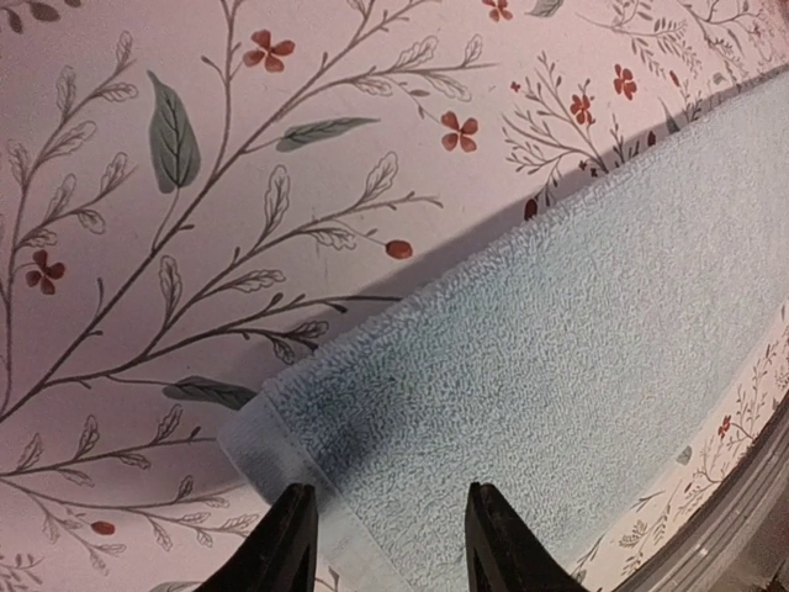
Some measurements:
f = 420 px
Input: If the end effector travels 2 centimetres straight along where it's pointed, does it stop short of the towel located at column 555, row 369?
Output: yes
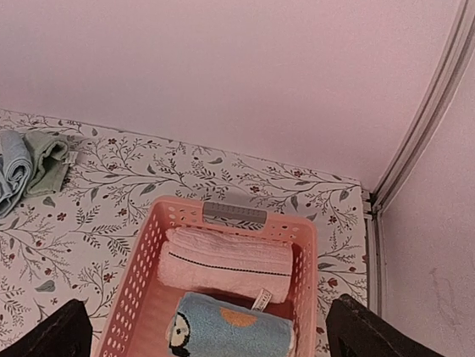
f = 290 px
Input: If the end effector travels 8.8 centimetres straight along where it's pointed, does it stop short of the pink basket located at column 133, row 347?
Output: yes
